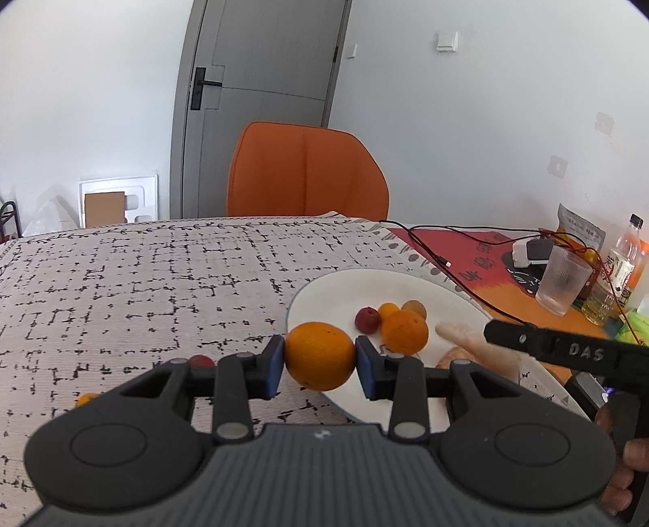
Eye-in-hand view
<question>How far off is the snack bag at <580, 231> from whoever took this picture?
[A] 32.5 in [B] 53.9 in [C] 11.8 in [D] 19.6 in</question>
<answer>[D] 19.6 in</answer>
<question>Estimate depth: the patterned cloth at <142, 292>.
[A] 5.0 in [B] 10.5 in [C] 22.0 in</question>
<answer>[B] 10.5 in</answer>
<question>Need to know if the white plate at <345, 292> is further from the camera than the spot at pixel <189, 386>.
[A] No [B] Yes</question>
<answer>[B] Yes</answer>
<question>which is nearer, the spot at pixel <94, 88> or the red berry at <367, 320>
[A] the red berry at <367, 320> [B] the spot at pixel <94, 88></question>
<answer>[A] the red berry at <367, 320></answer>
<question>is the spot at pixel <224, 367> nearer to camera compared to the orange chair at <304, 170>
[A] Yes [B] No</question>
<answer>[A] Yes</answer>
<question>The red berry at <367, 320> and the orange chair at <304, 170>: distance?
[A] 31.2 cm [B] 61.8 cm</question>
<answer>[B] 61.8 cm</answer>
